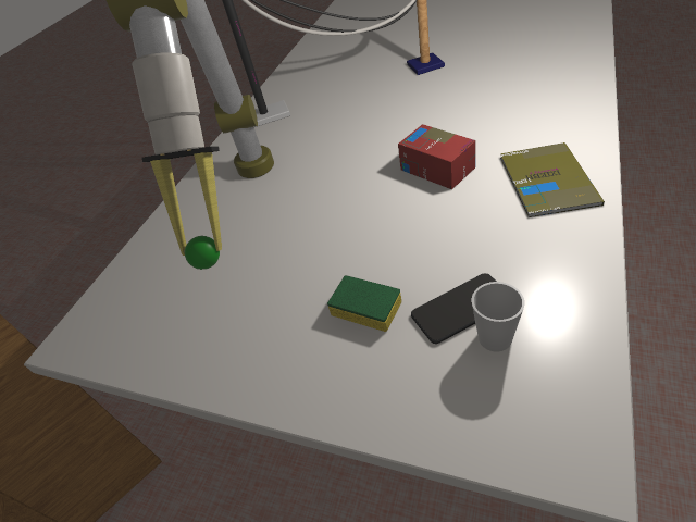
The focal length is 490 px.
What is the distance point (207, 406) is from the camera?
69.8 centimetres

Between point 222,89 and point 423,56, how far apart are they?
588mm

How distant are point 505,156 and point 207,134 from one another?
214.4 centimetres

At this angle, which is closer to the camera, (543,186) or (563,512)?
(563,512)

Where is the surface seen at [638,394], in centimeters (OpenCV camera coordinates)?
(78.3, 35.9, 132.0)

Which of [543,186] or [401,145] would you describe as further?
[401,145]

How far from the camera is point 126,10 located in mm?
536

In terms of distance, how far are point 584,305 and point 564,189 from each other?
0.823ft

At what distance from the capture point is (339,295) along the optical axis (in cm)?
75.7

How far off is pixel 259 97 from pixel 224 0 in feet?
0.741

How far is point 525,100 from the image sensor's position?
3.614 ft

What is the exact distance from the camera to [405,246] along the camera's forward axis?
33.46 inches

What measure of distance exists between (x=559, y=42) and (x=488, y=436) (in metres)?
1.085

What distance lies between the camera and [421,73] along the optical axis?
1269 mm

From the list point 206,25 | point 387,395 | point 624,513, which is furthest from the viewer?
point 206,25

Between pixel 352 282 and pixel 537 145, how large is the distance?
19.82 inches

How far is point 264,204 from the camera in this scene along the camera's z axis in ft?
3.286

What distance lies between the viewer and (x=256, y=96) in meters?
1.204

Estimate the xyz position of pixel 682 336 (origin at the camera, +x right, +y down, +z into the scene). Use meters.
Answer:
(0.964, 0.218, 1.412)

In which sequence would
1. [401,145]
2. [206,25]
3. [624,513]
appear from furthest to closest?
[401,145] > [206,25] > [624,513]

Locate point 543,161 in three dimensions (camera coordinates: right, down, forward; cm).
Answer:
(37.0, -18.8, 92.8)

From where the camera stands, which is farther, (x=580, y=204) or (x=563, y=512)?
(x=580, y=204)

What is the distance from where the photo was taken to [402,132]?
3.607 feet
